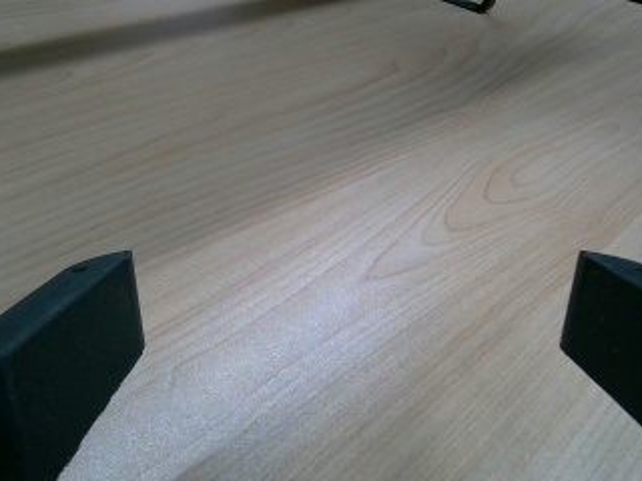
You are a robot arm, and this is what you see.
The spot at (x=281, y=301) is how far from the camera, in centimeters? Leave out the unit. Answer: 9.5
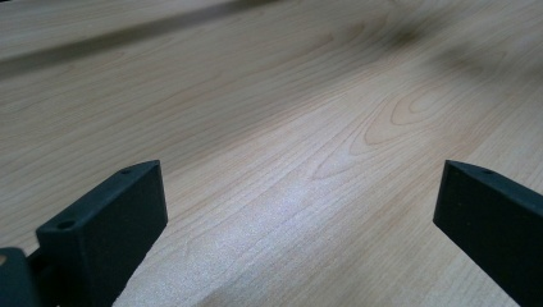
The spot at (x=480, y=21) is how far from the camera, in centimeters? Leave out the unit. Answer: 21.0
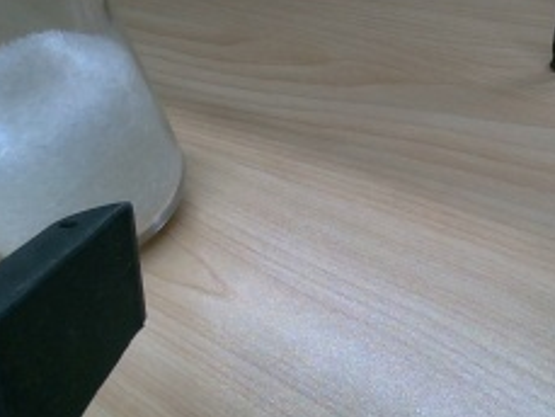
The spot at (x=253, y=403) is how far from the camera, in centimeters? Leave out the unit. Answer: 11.8
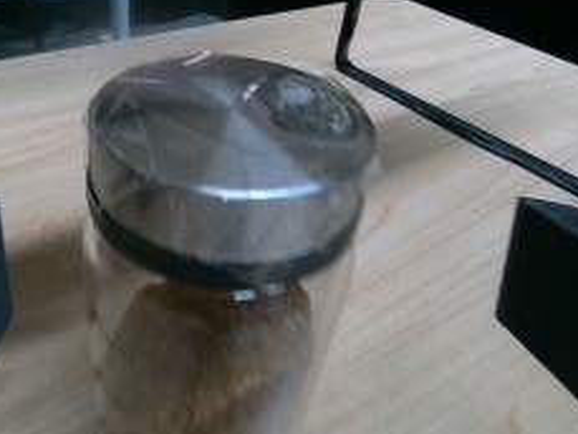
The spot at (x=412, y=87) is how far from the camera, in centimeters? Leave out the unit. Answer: 39.1
